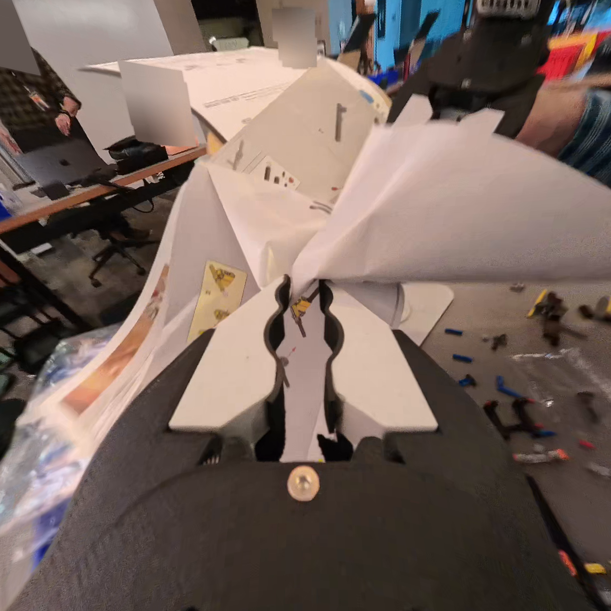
* **distance to the instruction booklet at (446, 214) minus distance to the surface at (401, 449):** 4.6 centimetres
* **range to the surface at (100, 425):** 22.2 centimetres
* **depth of the surface at (84, 408):** 24.2 centimetres
* **camera range to the surface at (254, 347):** 8.6 centimetres
* **depth at the surface at (537, 11):** 16.9 centimetres
* **the surface at (570, 69)/the surface at (569, 324) farther from lens:** the surface at (570, 69)
* **spatial distance the surface at (100, 425) to the instruction booklet at (446, 214):** 29.8 centimetres
